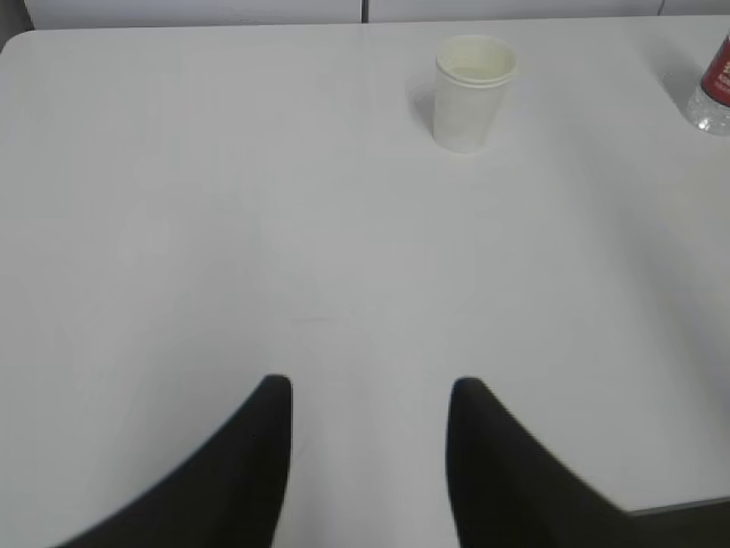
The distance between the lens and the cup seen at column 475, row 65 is 52.9 centimetres.
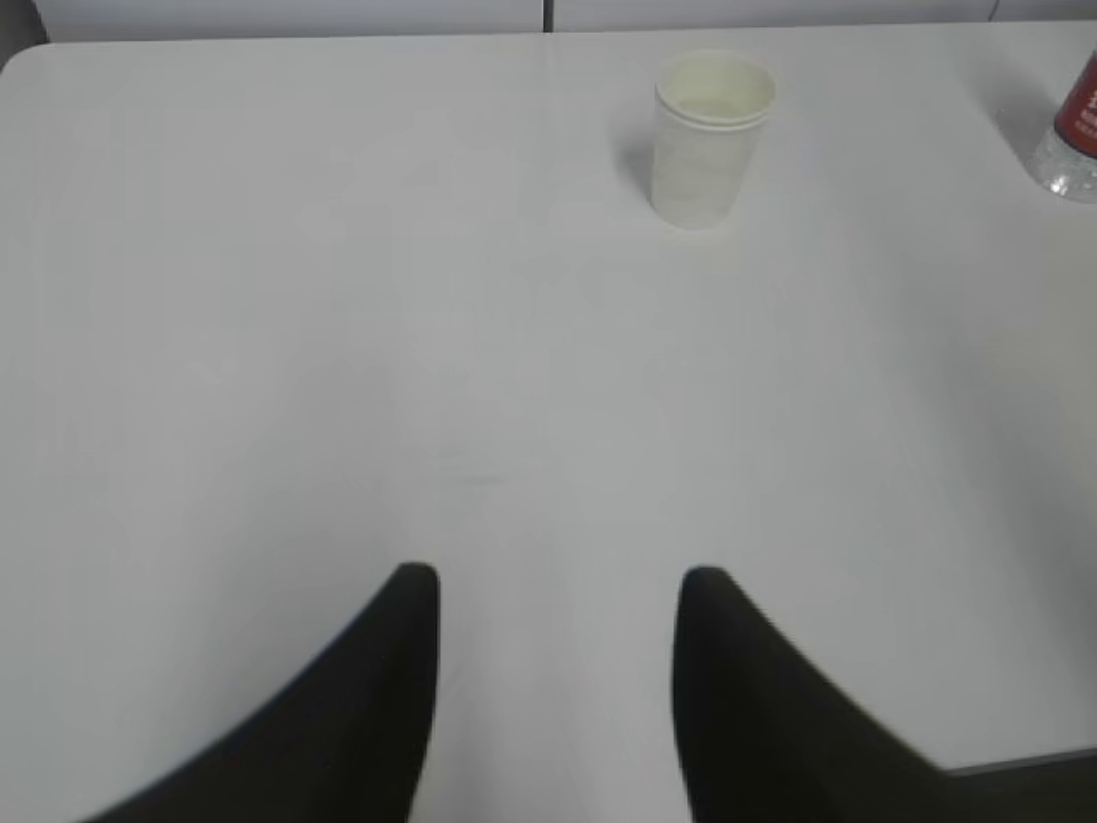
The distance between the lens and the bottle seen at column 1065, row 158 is 55.7 centimetres.
